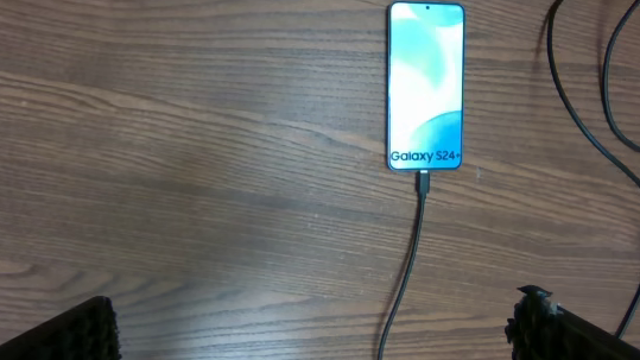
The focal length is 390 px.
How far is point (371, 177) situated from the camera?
0.377 m

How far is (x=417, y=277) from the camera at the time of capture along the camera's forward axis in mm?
394

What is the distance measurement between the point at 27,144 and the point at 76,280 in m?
0.127

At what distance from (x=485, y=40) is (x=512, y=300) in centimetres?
27.0

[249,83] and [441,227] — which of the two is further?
[441,227]

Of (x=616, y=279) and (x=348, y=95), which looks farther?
(x=616, y=279)

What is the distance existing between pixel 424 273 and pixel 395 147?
0.132m

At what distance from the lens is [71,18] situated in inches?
12.52

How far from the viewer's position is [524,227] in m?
0.412

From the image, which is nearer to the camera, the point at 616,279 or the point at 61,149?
the point at 61,149

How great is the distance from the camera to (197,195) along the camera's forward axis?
1.146ft

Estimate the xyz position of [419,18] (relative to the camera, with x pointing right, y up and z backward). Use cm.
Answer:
(9.3, 15.1, -36.5)

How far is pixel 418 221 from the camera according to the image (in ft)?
1.268

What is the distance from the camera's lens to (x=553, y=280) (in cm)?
42.3

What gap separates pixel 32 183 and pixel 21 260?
2.74 inches

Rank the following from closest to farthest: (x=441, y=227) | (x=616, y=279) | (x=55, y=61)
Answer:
(x=55, y=61), (x=441, y=227), (x=616, y=279)

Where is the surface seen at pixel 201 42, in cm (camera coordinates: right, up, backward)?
(-10.6, 12.3, -33.9)

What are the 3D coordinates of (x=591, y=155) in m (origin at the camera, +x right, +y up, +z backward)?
(0.289, 0.027, -0.420)

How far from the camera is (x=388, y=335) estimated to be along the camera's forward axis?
15.51 inches

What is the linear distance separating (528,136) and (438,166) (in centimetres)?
10.8

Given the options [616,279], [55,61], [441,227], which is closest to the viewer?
[55,61]

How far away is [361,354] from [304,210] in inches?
6.28

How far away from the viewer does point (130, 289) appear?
0.345m
